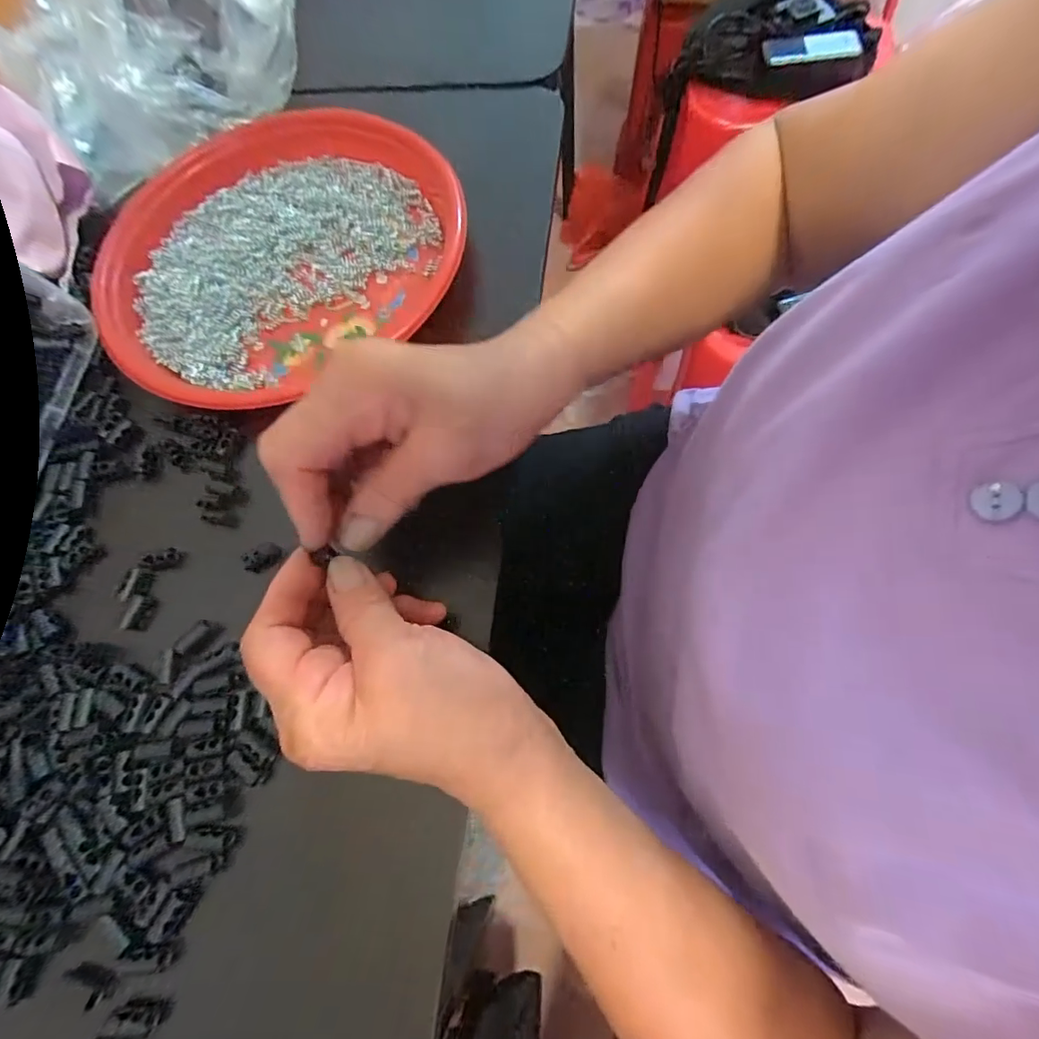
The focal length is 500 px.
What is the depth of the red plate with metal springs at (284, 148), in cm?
33.2
